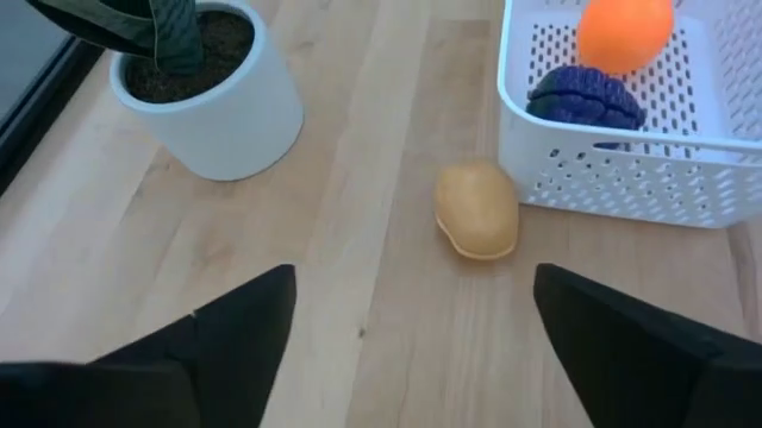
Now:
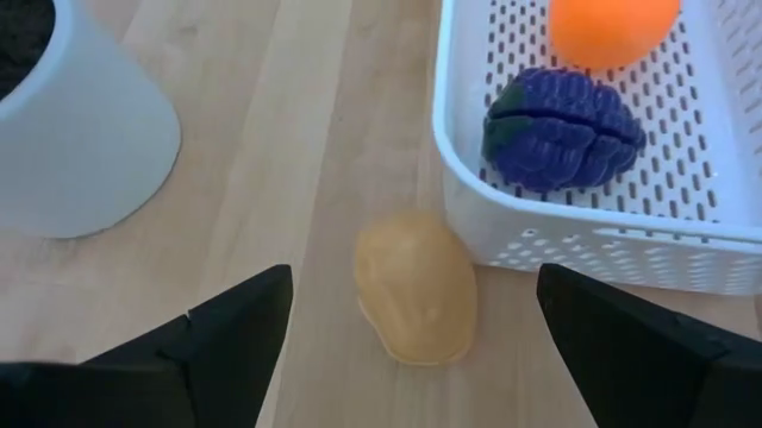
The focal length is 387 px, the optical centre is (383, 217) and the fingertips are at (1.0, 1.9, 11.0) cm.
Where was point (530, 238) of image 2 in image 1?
[556, 159]
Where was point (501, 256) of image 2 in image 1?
[537, 188]
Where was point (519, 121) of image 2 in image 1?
[551, 98]
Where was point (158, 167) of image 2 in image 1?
[289, 135]
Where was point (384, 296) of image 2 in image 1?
[455, 210]
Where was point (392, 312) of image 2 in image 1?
[460, 218]
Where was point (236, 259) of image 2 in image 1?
[346, 194]
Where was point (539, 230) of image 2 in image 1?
[564, 148]
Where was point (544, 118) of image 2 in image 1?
[569, 95]
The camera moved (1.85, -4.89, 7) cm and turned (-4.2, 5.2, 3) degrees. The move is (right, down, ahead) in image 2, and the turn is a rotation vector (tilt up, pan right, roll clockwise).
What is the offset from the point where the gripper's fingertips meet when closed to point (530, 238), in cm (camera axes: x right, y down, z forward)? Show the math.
Same point in image 1: (556, 159)
Lens distortion: small
Corrected for the turn = (556, 159) rotated by (4.2, -5.2, -3) degrees = (514, 124)
Shift in y = 124 − 238 = -114 px
Pixels from centre = 124 − 217 = -93 px
Depth = (focal length × move down − pixels from centre × move ahead) / shift = (387 × (-4.89) − (-93) × 7) / (-114) = (-1892.43 − (-651)) / (-114) = -1241.43 / (-114) = 10.9 cm
Right of the camera = (x − centre x) × depth / focal length = (530 − 383) × 10.9 / 387 = 4.1 cm
Down from the camera = (y − centre y) × depth / focal length = (238 − 217) × 10.9 / 387 = 0.6 cm
Offset = (right, down, depth) − fingertips = (4.1, 0.6, 10.9) − (1.0, 1.9, 11.0) = (3.1, -1.3, -0.1) cm
Between the fingers? maybe
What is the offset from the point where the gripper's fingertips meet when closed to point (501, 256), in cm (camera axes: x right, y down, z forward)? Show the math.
Same point in image 1: (537, 188)
Lens distortion: small
Corrected for the turn = (537, 188) rotated by (4.2, -5.2, -3) degrees = (496, 154)
Shift in y = 154 − 256 = -102 px
Pixels from centre = 154 − 217 = -63 px
Depth = (focal length × move down − pixels from centre × move ahead) / shift = (387 × (-4.89) − (-63) × 7) / (-102) = (-1892.43 − (-441)) / (-102) = -1451.43 / (-102) = 14.2 cm
Right of the camera = (x − centre x) × depth / focal length = (501 − 383) × 14.2 / 387 = 4.3 cm
Down from the camera = (y − centre y) × depth / focal length = (256 − 217) × 14.2 / 387 = 1.4 cm
Offset = (right, down, depth) − fingertips = (4.3, 1.4, 14.2) − (1.0, 1.9, 11.0) = (3.3, -0.5, 3.2) cm
Between the fingers? no
